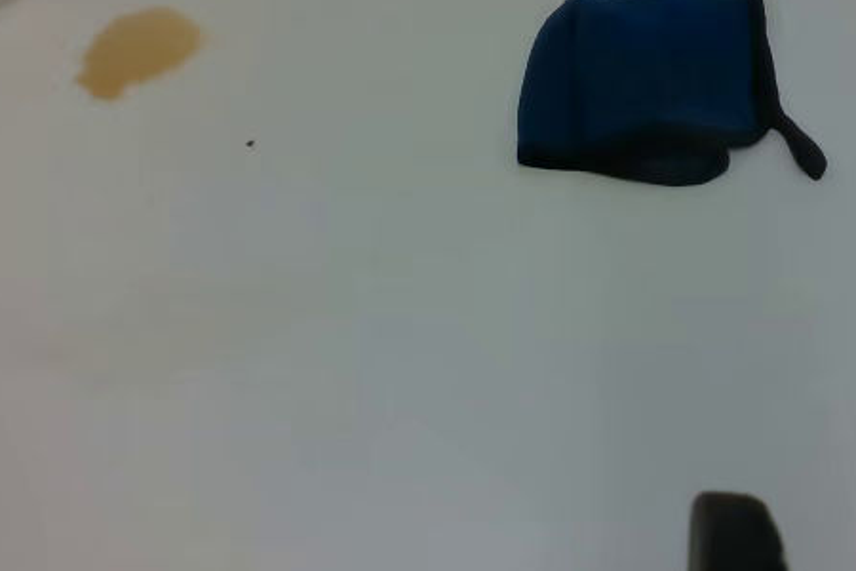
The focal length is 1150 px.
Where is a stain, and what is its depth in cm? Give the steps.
Position in the image: (139, 48)
Edge pixels: (77, 78), (191, 21)
Apparent size = √((191 − 77)² + (78 − 21)²) = 127 px
Physical size ≈ 6.8 cm
Depth = focal length × physical size ÷ apparent size = 1150 × 6.8 ÷ 127 = 61.6 cm
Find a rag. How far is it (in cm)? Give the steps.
Position in the image: (649, 88)
Edge pixels: (522, 89), (777, 83)
Apparent size = √((777 − 522)² + (89 − 83)²) = 255 px
Physical size ≈ 13.5 cm
Depth = focal length × physical size ÷ apparent size = 1150 × 13.5 ÷ 255 = 60.9 cm
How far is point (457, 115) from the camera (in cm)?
61.1
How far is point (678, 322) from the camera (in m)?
0.544
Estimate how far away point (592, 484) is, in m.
0.502
